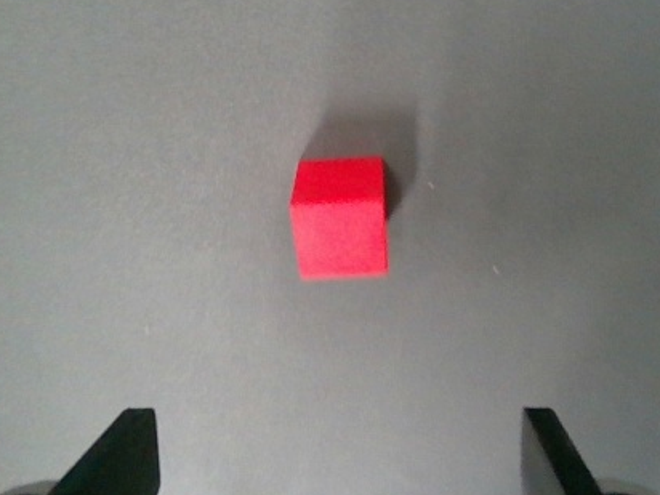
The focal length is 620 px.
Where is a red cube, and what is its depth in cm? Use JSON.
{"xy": [337, 205], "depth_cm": 22.6}
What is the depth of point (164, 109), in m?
0.245
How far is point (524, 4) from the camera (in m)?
0.220
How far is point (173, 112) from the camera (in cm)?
24.6
